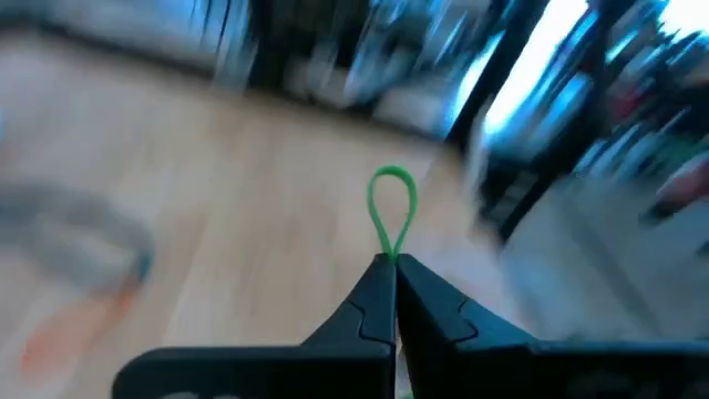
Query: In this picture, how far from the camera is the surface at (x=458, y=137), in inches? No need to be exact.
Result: 27 in
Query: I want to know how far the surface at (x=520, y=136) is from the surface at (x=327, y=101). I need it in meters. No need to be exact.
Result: 0.39 m
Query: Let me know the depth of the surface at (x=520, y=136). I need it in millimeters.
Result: 726 mm
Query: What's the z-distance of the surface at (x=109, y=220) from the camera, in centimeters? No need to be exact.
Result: 34 cm
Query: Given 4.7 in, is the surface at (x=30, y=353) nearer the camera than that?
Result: no
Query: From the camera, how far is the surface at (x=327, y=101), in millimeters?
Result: 681 mm
